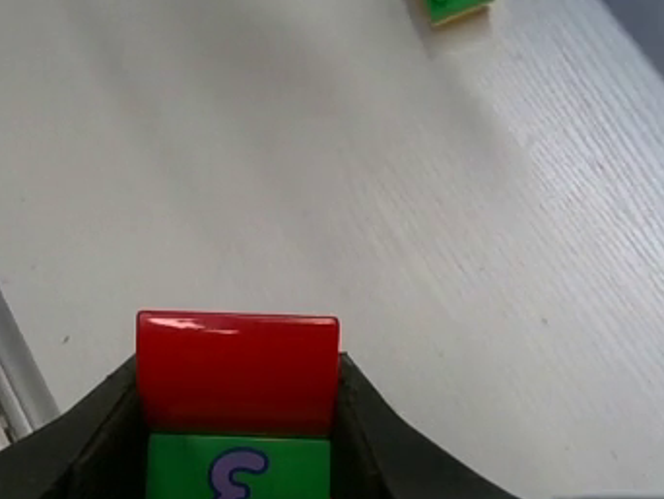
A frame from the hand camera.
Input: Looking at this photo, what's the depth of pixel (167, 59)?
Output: Roughly 16.3 in.
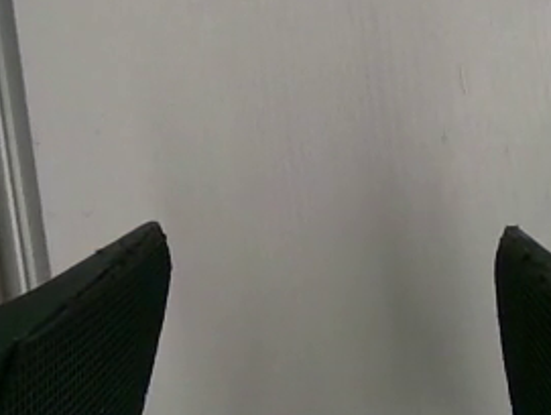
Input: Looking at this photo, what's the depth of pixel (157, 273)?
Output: Roughly 5.9 in.
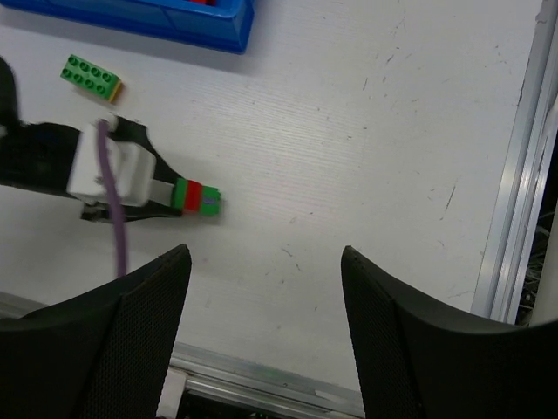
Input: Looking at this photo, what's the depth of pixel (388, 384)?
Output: Roughly 3.3 in.
